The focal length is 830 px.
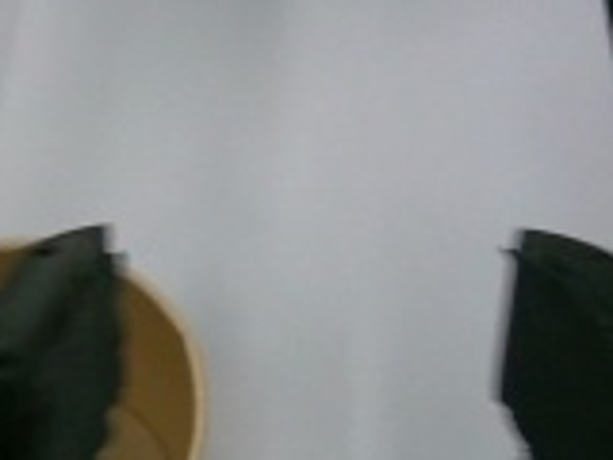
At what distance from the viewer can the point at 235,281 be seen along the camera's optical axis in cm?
24.6

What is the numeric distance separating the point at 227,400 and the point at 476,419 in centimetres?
6.9

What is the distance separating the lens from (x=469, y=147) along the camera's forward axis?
0.898ft

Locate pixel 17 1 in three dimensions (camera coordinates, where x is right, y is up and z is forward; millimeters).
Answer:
(-102, 80, 287)

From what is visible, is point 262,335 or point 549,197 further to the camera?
point 549,197

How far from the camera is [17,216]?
0.250 meters

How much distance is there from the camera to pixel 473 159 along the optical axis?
0.272m

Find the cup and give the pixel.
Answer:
(155,412)

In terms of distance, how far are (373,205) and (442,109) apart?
0.044 m

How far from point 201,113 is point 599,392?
8.12 inches

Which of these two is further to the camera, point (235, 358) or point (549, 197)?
point (549, 197)

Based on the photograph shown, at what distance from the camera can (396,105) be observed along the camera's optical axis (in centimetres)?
27.9

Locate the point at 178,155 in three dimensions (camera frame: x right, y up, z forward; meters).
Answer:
(-0.041, 0.024, 0.264)

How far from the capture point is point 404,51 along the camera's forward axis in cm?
28.9

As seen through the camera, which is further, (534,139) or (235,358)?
(534,139)

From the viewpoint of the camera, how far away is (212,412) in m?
0.227

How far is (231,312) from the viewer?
241 millimetres

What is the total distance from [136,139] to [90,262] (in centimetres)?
17.6
